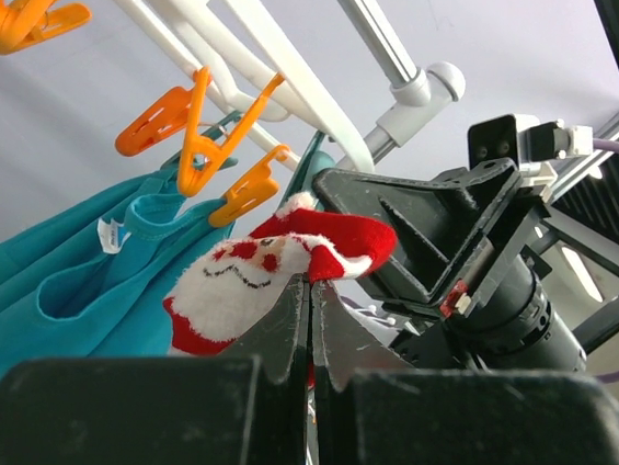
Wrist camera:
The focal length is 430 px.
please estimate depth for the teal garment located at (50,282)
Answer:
0.261 meters.
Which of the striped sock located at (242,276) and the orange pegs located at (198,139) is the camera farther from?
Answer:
The orange pegs.
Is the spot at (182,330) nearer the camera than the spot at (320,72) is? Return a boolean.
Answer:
True
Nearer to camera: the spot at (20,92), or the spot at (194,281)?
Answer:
The spot at (194,281).
